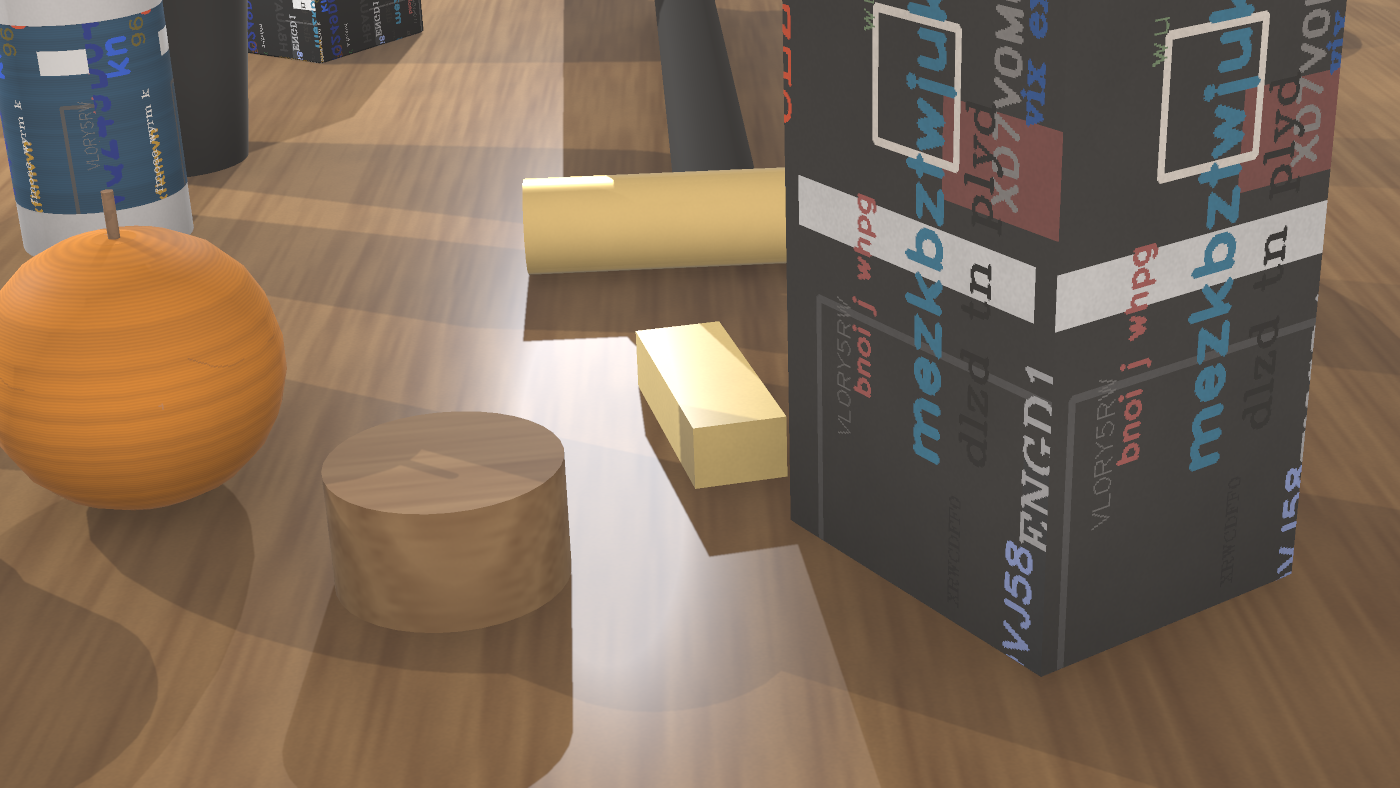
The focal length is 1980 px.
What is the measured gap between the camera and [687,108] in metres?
0.627

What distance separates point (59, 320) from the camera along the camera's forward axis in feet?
1.297

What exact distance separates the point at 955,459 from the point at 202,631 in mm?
147

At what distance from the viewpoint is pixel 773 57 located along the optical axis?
2.577ft

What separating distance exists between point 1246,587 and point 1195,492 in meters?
0.029

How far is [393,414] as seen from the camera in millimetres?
471

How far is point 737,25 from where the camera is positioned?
84.0 cm

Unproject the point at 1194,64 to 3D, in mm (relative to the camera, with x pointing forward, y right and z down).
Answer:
(324, 81, -54)

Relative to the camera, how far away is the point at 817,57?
14.31 inches

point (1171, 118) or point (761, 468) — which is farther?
point (761, 468)

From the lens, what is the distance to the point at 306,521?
420mm

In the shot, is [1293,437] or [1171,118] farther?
[1293,437]

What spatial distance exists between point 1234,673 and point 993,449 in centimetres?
5.9

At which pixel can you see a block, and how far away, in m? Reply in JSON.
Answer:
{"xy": [711, 405], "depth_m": 0.433}

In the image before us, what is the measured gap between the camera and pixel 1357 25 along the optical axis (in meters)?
0.803

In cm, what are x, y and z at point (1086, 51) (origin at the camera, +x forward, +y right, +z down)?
(31.0, 6.1, -5.4)

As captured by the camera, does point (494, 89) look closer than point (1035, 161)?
No

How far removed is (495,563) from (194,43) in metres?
0.329

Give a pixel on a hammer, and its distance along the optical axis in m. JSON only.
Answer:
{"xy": [670, 206], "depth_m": 0.544}
